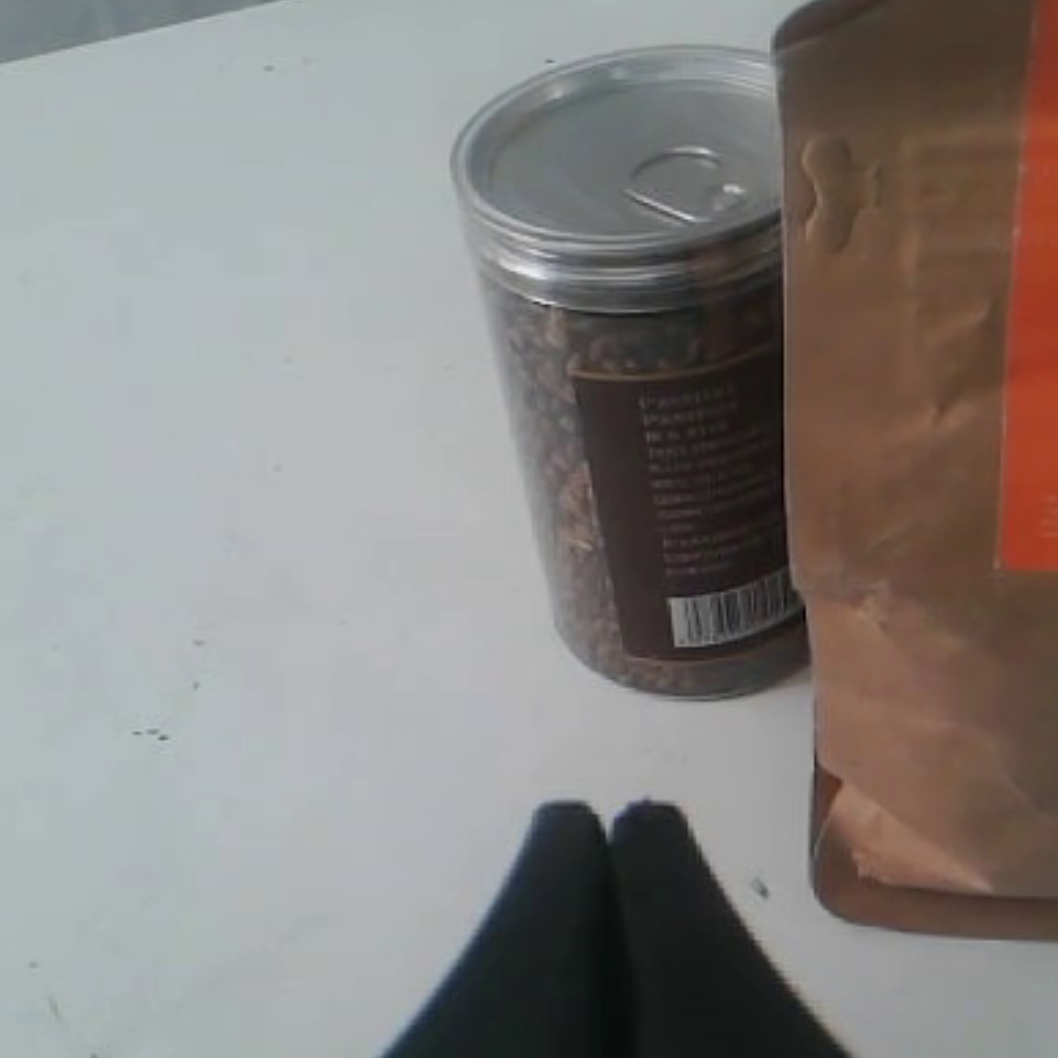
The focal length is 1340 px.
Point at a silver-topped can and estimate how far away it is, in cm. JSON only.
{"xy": [634, 357], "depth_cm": 23.9}
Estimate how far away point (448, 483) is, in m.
0.382
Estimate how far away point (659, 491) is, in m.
0.263
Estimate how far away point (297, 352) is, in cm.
44.2
